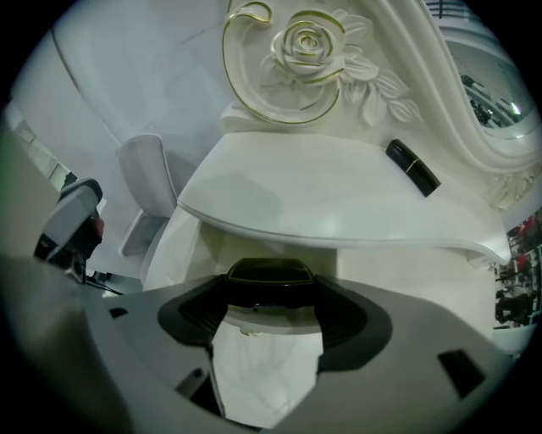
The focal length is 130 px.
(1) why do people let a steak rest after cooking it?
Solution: resting helps the meat hold on to its juices when you cut it.
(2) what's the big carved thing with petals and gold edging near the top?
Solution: it's a white decorative rose.
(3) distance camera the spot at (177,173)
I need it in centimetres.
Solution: 41.0
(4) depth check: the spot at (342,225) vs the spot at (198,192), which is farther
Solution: spot at (198,192)
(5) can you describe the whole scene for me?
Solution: a gripper is reaching toward a white vanity-style table with carved rose decoration and gold trim, holding a shiny black item between its jaws. another small black item with a gold band sits on the tabletop, and part of a mirror shows at the upper right. a pale chair stands off to the left on a light floor.
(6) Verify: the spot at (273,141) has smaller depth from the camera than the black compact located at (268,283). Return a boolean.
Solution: False
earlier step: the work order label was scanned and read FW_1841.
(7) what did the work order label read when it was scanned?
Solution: it read FW_1841.
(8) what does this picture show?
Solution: a wide-angle view of a gripper holding a glossy black object in front of an ornate white table.
